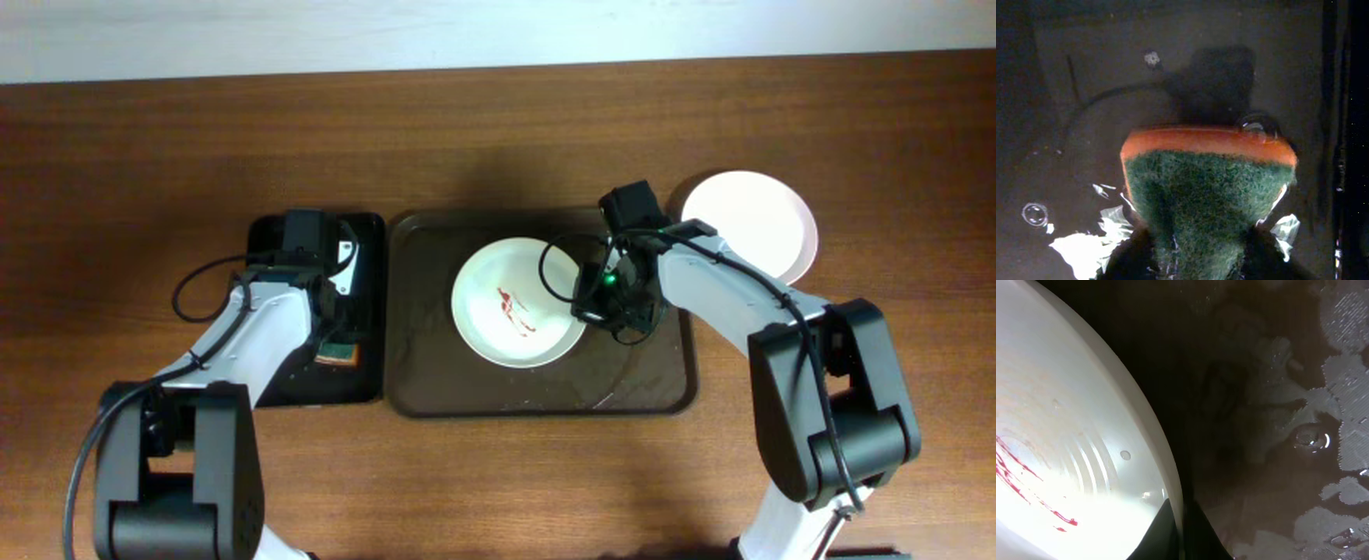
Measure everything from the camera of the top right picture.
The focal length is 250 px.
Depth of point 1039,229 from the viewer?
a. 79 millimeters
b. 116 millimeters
b.
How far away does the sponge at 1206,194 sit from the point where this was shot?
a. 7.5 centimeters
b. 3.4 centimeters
a.
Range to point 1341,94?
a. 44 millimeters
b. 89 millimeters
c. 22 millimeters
b.
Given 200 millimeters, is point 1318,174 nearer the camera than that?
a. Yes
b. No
a.
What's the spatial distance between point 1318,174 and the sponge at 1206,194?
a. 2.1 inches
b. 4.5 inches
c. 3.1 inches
a.
